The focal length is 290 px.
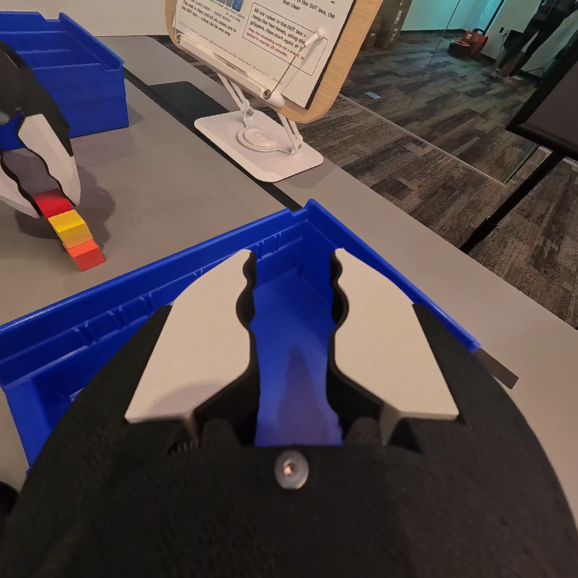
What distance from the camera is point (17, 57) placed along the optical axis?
0.769ft

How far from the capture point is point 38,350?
205mm

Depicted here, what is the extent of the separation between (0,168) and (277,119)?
220.3cm

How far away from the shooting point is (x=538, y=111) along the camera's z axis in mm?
537

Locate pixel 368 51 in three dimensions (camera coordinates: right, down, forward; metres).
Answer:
(1.141, -3.424, 3.875)

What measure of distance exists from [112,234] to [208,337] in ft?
1.147

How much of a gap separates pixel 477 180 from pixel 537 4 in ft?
15.990

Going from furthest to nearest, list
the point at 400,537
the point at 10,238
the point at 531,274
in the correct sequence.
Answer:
1. the point at 531,274
2. the point at 10,238
3. the point at 400,537

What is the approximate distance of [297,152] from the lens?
54.4 centimetres

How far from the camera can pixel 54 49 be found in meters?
0.492

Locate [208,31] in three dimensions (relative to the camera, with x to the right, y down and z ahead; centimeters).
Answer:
(-11.5, -37.1, 39.2)

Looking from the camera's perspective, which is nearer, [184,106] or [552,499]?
[552,499]

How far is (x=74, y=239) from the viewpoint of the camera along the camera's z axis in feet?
1.008

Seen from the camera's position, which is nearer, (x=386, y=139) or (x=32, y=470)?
(x=32, y=470)

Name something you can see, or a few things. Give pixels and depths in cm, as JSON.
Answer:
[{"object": "grey table", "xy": [160, 184], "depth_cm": 42.7}, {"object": "stand", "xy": [272, 35], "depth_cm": 34.5}, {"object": "red cube", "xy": [48, 202], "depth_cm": 29.7}]

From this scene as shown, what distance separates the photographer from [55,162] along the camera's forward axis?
27.8cm

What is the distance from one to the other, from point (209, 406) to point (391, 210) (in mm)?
505

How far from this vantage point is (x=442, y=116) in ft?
9.402
